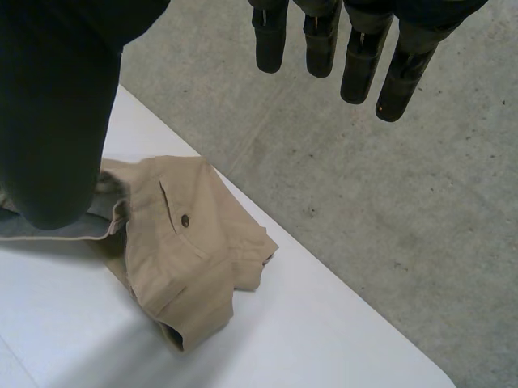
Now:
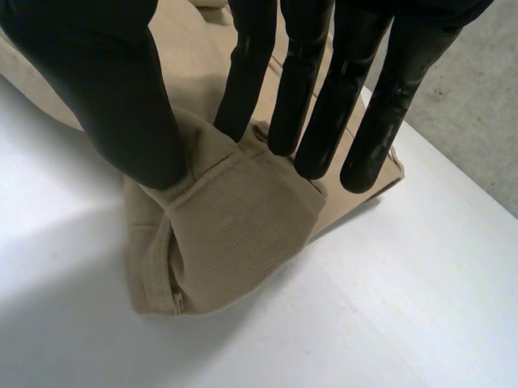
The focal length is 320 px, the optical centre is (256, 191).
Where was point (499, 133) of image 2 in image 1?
[361, 245]
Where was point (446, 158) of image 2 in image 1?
[323, 267]
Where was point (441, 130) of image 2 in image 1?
[317, 241]
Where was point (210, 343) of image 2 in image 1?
out of view
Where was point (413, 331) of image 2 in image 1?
out of view
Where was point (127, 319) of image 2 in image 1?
out of view
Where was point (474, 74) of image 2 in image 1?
[336, 196]
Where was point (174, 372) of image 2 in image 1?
out of view
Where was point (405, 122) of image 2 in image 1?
[287, 234]
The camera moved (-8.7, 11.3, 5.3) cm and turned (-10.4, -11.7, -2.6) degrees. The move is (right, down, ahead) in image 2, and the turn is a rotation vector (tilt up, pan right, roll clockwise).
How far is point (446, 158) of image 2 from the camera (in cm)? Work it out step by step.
Same point in image 1: (323, 267)
Lens distortion: small
With the camera's turn undone = (323, 267) rotated by (10.4, 11.7, 2.6) degrees = (390, 215)
Disparity in y = 215 - 158 = 57 px
Pixels from centre = 215 - 191 = 24 px
Depth = (focal length * move down - pixels from centre * move ahead) / disparity = (320 * 11.3 - 24 * 5.3) / 57 = (3616 - 127.2) / 57 = 3488.8 / 57 = 61.2 cm
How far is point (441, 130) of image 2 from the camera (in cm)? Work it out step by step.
Same point in image 1: (317, 241)
Lens distortion: small
With the camera's turn undone = (317, 241) rotated by (10.4, 11.7, 2.6) degrees = (386, 188)
Disparity in y = 188 - 130 = 58 px
Pixels from centre = 188 - 191 = -3 px
Depth = (focal length * move down - pixels from centre * move ahead) / disparity = (320 * 11.3 - (-3) * 5.3) / 58 = (3616 - (-15.9)) / 58 = 3631.9 / 58 = 62.6 cm
